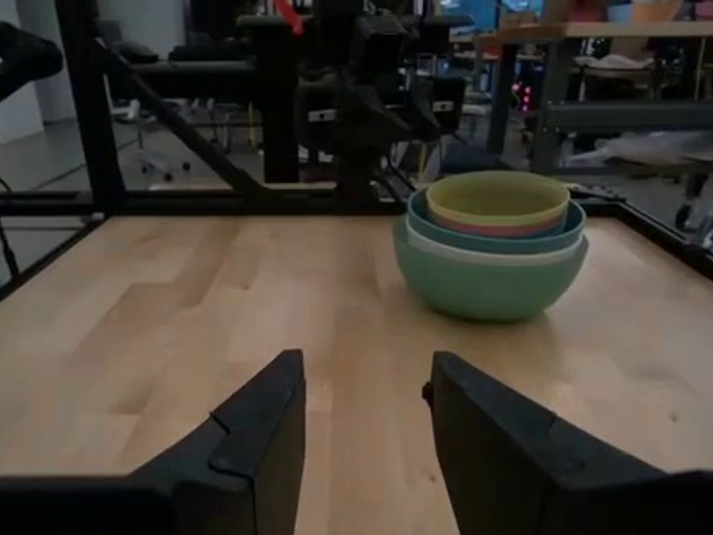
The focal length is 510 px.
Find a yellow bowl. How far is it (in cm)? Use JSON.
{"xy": [513, 199], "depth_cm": 47.4}
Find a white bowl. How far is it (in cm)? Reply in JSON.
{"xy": [421, 243], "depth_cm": 43.4}
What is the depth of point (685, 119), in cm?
202.5
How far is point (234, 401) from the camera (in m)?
0.08
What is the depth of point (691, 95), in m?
2.17
